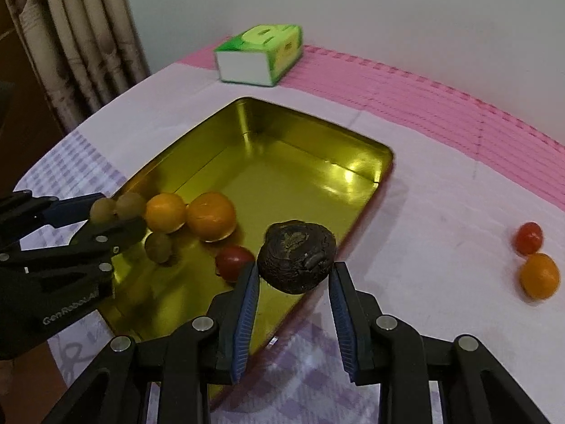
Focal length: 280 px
Which sits closer to the frame's right border: the dark wrinkled fruit at 296,258 or the small orange at 165,213?
the dark wrinkled fruit

To give the small orange at 165,213 more sideways clearance from the dark wrinkled fruit at 296,258, which way should the small orange at 165,213 be slid in the image, left or right?
left

A time-of-flight sensor at the camera times light round trips. Which gives the shorter round trip: the small orange at 165,213 or the dark wrinkled fruit at 296,258?
the dark wrinkled fruit

